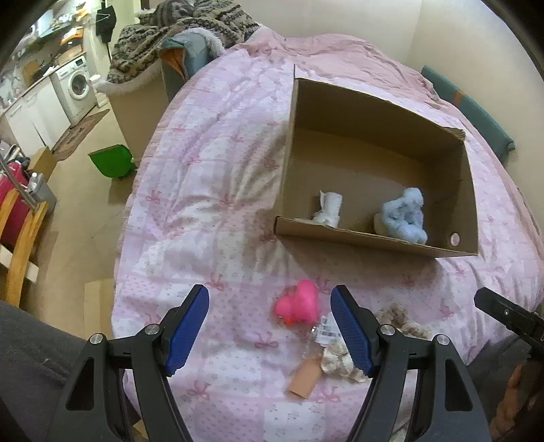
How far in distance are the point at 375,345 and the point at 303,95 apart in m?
0.278

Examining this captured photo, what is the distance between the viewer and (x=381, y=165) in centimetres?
29.8

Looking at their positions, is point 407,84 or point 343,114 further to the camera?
point 407,84

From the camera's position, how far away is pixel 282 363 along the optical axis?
18.8 centimetres

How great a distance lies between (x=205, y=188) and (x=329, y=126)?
21.2cm

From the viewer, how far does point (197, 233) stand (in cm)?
25.4

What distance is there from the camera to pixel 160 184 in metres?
0.288

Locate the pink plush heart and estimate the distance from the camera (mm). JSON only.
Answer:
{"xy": [298, 303], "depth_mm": 193}

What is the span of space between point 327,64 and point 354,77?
182 millimetres

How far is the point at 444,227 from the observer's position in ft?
0.841

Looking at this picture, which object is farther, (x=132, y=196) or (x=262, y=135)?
(x=262, y=135)

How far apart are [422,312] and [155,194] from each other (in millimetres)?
425

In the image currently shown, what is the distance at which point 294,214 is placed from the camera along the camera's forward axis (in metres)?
0.281

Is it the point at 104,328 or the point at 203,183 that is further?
the point at 104,328

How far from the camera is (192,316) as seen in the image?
3.59 inches

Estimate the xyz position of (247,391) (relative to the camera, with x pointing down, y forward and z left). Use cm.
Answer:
(16.0, 16.3, 2.2)

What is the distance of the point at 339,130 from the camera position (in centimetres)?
29.1

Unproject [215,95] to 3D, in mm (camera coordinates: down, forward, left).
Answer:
(-291, 370, 115)
